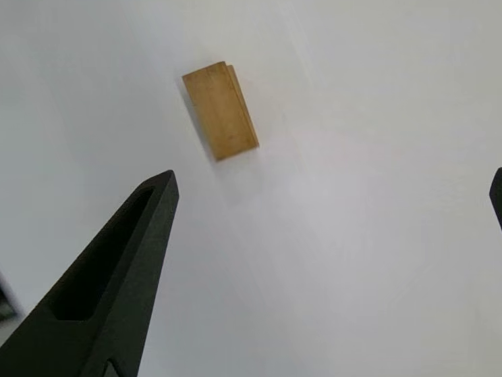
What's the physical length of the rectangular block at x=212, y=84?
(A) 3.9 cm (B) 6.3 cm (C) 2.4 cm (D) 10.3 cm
B
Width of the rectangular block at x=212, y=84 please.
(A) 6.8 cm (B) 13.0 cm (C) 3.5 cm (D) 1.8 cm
C
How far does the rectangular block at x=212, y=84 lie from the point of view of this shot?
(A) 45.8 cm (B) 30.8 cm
B
